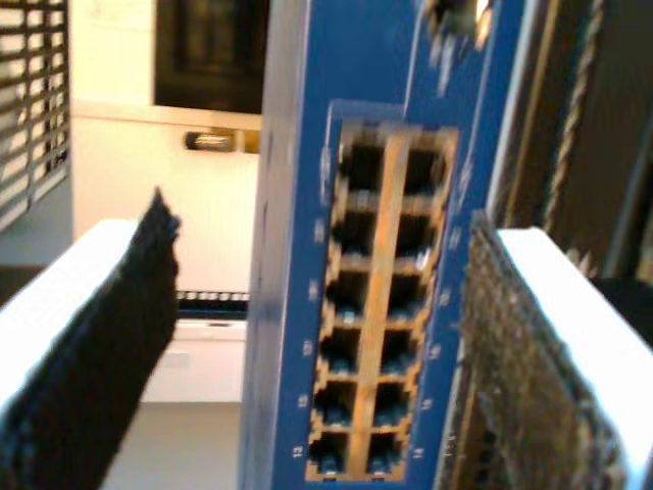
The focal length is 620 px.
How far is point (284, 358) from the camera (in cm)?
14.6
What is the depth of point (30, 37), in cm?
41.6
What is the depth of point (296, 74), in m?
0.130
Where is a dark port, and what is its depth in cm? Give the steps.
Position in the image: (339, 349)
Opposite edges: (337, 373), (341, 329)
Size in pixels = √((341 - 337)² + (373 - 329)²) = 44 px
Physical size ≈ 1.0 cm
Distance from the camera = focal length × physical size / size in pixels = 620 × 1.0 / 44 = 14.1 cm
